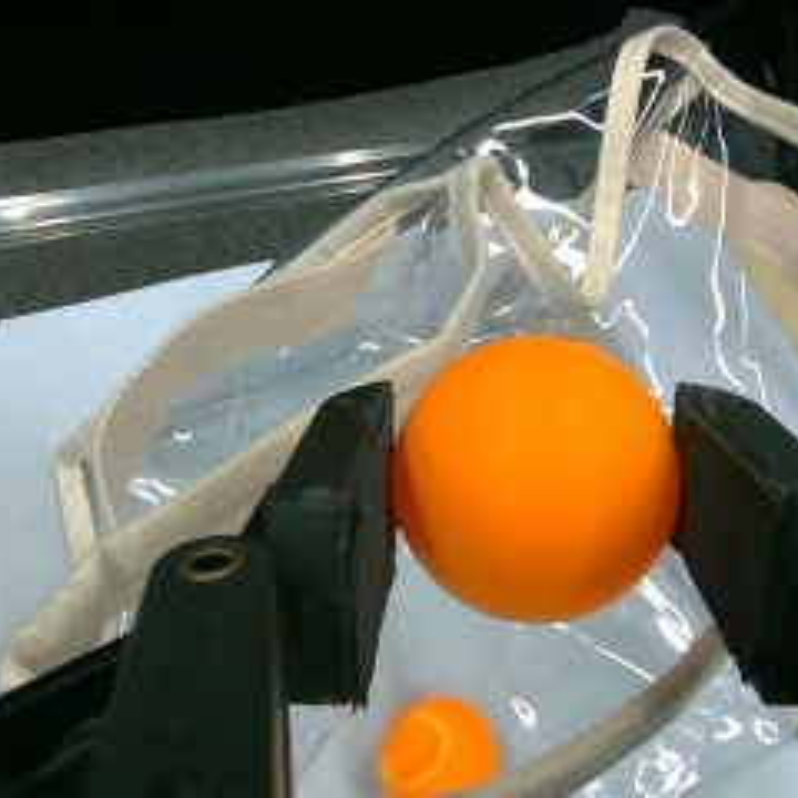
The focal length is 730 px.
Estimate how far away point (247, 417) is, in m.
0.318
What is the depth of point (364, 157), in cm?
124.6
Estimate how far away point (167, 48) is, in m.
1.048
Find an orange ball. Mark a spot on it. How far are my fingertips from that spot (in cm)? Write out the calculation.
Where the fingertips would meet: pixel (531, 440), depth ≈ 11.2 cm
Orange ball: pixel (437, 756), depth ≈ 23.1 cm
Ahead = object depth - fingertip depth = 23.1 - 11.2 = 11.9 cm
Right of the fingertips ≈ -2.1 cm
Down from the fingertips ≈ 10.9 cm
Distance = sqrt(ahead^2 + right^2 + down^2) = sqrt(11.9^2 + (-2.1)^2 + 10.9^2) = 16.3 cm
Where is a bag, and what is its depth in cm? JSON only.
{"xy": [696, 207], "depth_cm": 30.1}
